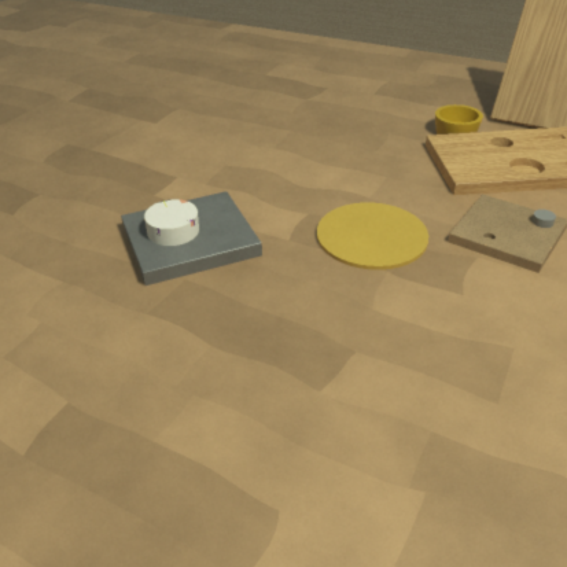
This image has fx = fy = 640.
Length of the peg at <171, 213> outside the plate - 0.018 meters
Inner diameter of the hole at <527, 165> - 0.033 meters
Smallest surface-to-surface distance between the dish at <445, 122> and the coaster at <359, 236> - 0.155 meters
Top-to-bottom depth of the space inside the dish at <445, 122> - 0.017 meters
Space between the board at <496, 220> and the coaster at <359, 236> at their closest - 0.016 meters
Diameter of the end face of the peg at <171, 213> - 0.046 meters
